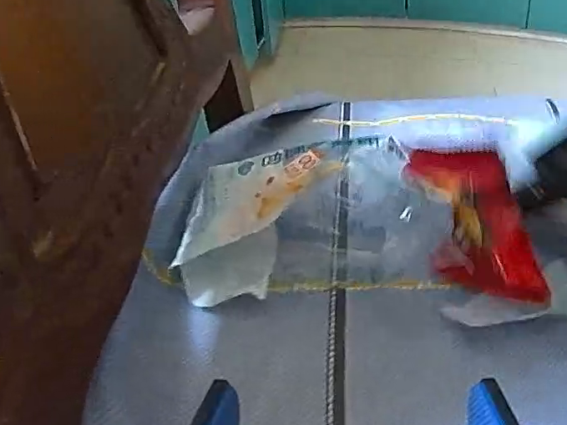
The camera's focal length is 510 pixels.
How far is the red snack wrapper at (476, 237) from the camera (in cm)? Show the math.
Real size ≈ 7.3 cm
Edges: (445, 151), (497, 296)
Size in pixels = sqrt((497 - 445)^2 + (296 - 151)^2) = 154 px
Distance = focal length * real size / size in pixels = 510 * 7.3 / 154 = 24.2 cm
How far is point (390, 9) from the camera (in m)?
1.580
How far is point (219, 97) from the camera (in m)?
0.333
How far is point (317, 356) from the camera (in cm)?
22.0
